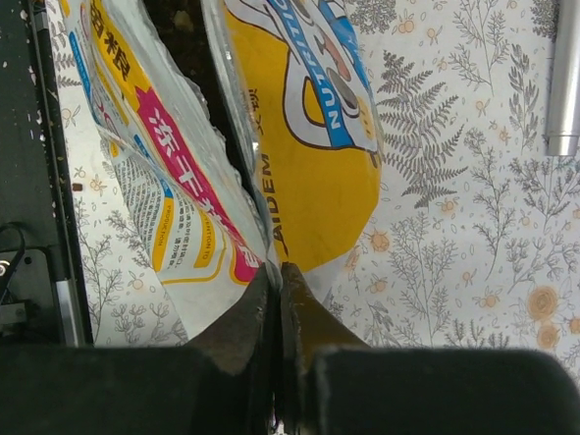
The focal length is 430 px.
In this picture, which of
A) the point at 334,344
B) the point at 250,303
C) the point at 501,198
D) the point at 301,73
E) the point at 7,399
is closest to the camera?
the point at 7,399

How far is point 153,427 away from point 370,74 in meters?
0.418

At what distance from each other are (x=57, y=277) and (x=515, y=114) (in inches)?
18.69

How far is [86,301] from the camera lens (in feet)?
1.229

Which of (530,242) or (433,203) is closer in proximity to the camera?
(433,203)

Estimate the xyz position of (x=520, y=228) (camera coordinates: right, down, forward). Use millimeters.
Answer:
(248, 12, 460)

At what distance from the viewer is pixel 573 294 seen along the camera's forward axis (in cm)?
48.2

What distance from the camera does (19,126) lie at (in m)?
0.350

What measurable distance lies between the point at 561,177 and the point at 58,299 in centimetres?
52.2

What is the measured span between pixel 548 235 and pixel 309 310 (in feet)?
1.517

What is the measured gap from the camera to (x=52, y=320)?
0.362 m

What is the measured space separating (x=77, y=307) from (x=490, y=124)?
440mm

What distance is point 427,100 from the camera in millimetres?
424

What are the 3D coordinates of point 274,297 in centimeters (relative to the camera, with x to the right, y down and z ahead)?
(-0.4, 2.2, 11.6)

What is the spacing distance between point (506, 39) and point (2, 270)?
523 mm

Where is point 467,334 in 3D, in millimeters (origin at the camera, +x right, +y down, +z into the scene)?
(191, 126, 458)

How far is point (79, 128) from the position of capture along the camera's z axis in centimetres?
36.0

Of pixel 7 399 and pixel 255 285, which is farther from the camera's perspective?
pixel 255 285

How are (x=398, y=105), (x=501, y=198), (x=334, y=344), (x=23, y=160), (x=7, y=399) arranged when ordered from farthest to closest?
(x=501, y=198), (x=398, y=105), (x=23, y=160), (x=334, y=344), (x=7, y=399)

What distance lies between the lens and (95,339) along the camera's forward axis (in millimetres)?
379

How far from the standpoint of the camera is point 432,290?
444 millimetres

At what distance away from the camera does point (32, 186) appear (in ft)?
1.166

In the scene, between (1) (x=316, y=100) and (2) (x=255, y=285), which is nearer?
(2) (x=255, y=285)
